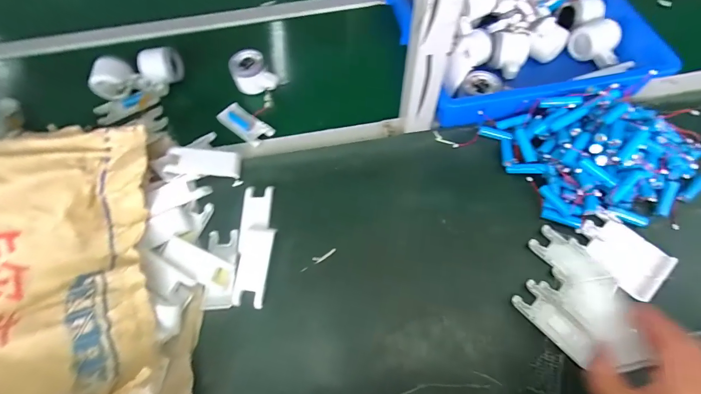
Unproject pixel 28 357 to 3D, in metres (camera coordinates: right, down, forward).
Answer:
(-0.365, 0.181, 0.388)

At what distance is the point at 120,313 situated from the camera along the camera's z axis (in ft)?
1.364

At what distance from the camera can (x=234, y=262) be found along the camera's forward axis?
464 mm

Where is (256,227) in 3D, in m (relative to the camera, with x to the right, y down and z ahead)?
(-0.133, 0.043, 0.484)

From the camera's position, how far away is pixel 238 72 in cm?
58.9

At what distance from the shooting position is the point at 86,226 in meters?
0.453

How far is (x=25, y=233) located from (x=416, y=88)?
20.67 inches

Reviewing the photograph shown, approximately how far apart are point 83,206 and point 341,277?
0.349 m

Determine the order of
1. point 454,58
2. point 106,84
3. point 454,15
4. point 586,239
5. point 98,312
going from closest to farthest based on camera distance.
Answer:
point 454,15
point 98,312
point 586,239
point 454,58
point 106,84

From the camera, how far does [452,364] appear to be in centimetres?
40.4

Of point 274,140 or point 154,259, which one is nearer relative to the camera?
point 154,259

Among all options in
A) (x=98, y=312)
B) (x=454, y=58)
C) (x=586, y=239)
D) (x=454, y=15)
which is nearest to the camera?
(x=454, y=15)

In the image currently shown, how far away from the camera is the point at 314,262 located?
463 millimetres

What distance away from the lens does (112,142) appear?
43.0 cm

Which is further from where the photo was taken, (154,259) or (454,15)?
(154,259)

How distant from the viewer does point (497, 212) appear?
491mm

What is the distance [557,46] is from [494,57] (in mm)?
116

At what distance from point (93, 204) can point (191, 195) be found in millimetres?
118

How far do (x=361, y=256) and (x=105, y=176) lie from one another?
0.353 m

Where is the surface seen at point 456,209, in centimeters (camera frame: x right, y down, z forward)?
(15.5, 1.8, 50.2)

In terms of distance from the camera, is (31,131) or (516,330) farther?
(31,131)

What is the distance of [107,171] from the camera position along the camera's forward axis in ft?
1.445

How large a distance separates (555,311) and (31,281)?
0.655 m
